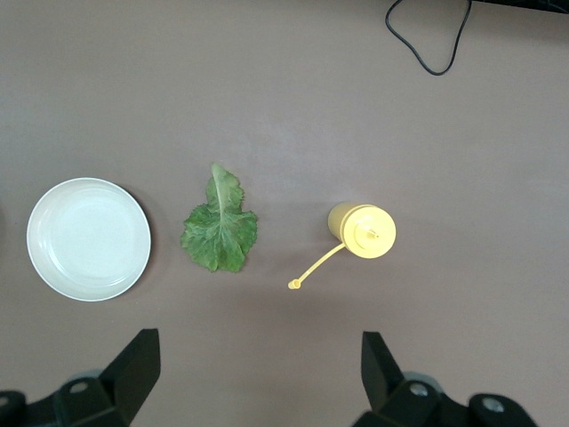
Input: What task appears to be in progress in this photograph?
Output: Robotic tabletop manipulation
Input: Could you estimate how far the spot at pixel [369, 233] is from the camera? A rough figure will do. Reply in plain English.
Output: 39 centimeters, roughly.
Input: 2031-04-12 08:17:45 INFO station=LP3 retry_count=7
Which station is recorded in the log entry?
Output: LP3
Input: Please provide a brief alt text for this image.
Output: Plate, leaf and yellow container before a gripper
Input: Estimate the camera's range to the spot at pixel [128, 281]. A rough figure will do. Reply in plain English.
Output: Somewhere near 55 centimeters.
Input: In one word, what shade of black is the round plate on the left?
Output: White
